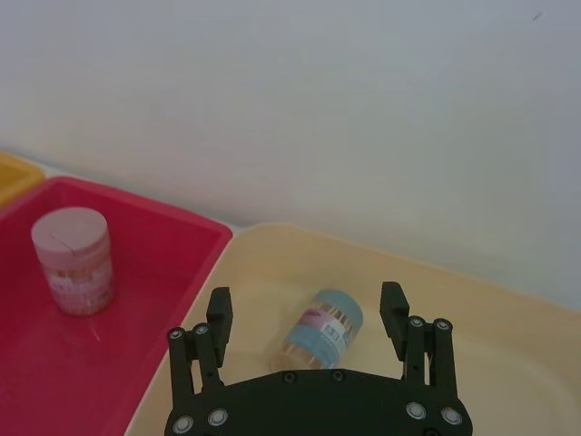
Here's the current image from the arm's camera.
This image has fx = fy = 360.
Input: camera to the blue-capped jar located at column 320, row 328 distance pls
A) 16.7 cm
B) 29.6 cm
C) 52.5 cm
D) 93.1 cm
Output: B
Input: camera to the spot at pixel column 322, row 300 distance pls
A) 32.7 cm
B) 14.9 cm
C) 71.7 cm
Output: A
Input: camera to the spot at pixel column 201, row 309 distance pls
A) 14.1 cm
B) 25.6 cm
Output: B
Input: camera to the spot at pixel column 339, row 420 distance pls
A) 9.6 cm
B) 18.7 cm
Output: A
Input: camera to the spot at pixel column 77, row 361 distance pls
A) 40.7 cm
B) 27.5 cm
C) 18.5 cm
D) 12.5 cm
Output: B
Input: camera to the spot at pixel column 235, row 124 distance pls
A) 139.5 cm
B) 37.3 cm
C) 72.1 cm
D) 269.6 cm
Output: B
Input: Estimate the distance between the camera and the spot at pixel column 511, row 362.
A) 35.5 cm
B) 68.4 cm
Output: A
